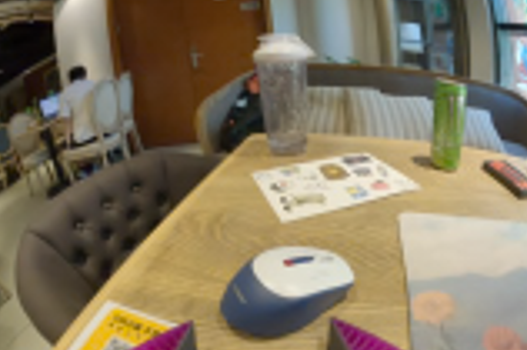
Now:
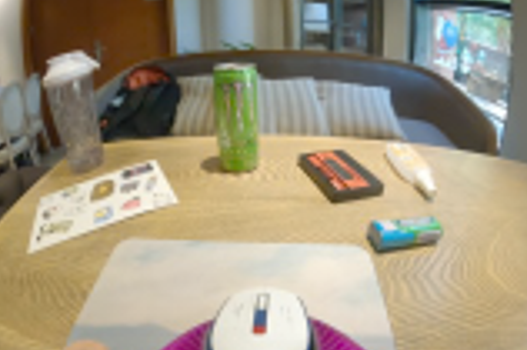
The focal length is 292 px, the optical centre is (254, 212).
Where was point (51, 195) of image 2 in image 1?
[265, 171]
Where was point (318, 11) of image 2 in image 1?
[412, 31]
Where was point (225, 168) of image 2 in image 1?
[436, 165]
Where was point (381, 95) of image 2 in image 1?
[485, 117]
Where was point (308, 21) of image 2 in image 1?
[404, 41]
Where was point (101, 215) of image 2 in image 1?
[354, 192]
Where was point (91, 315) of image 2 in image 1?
[417, 271]
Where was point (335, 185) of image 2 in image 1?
[518, 185]
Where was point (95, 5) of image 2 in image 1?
[188, 9]
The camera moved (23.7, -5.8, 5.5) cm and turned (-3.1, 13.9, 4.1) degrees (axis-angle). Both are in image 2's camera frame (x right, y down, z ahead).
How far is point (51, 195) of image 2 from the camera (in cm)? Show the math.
Match in image 1: (265, 171)
Lens distortion: too large to triangulate
Depth by eye ≈ 40.4 cm
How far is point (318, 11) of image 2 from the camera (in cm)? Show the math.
Match in image 1: (412, 31)
Lens distortion: too large to triangulate
Depth by eye ≈ 199.4 cm
